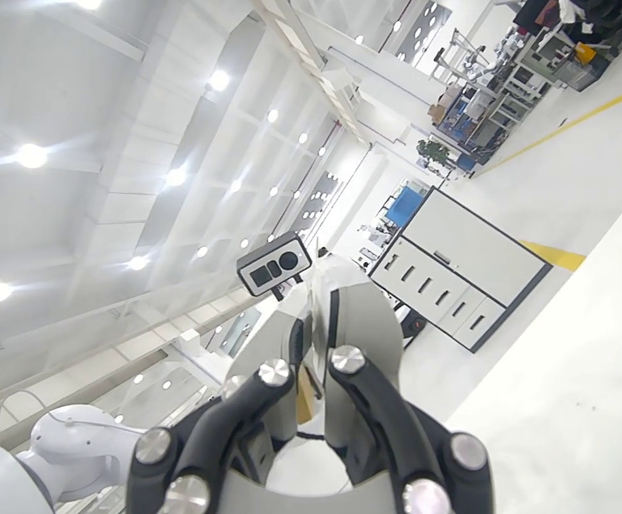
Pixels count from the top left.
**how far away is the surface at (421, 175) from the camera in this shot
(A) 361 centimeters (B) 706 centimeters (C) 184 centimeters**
B

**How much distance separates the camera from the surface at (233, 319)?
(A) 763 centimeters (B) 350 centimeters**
A

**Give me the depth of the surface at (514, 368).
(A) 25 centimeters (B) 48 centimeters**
B

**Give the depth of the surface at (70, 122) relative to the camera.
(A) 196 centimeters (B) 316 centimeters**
B

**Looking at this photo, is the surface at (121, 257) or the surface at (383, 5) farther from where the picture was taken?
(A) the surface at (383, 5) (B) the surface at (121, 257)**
A

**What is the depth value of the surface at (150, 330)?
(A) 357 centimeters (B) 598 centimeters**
B

